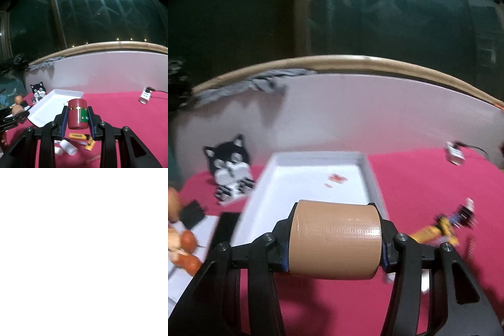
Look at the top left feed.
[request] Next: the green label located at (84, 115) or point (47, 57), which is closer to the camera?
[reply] The closer one is the green label located at (84, 115).
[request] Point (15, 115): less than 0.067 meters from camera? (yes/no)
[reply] No
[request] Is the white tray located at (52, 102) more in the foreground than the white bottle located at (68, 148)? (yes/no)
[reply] No
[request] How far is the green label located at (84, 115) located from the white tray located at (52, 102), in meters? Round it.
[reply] Around 0.46 meters, point to point.
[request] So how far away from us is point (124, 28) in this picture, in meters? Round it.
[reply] 0.45 meters.
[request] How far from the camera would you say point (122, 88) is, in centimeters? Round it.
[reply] The depth is 45 centimeters.
